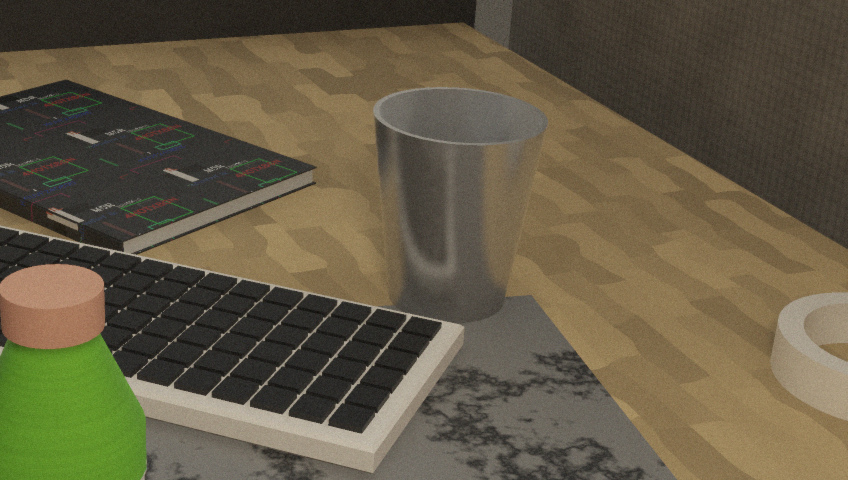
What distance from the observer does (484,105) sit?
777 millimetres

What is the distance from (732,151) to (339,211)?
347mm

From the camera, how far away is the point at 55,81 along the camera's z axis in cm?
107.6

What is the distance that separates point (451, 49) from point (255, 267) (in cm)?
47.7

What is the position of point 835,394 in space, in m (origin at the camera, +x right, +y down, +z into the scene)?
(0.199, 0.075, 0.685)

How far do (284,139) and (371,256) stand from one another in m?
0.199

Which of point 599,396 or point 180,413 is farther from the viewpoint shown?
point 599,396

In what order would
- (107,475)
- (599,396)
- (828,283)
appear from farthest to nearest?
(828,283)
(599,396)
(107,475)

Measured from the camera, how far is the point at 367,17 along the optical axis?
1.263m

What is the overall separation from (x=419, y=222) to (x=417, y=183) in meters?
0.022

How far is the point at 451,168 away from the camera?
0.703 m

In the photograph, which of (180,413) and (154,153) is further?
(154,153)

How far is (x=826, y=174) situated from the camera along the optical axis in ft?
3.213

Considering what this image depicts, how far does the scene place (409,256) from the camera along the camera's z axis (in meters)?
0.739

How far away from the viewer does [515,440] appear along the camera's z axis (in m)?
0.649

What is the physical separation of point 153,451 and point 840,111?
555 millimetres

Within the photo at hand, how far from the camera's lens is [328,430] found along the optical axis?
620mm

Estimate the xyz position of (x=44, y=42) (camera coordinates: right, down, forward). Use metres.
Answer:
(-0.307, -0.160, 1.146)

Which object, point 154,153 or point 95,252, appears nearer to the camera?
point 95,252

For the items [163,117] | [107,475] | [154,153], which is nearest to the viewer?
[107,475]

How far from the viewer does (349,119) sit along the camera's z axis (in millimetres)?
1040

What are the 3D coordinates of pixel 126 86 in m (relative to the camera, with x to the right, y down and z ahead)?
(-0.226, -0.117, 1.076)

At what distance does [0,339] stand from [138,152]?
270 millimetres
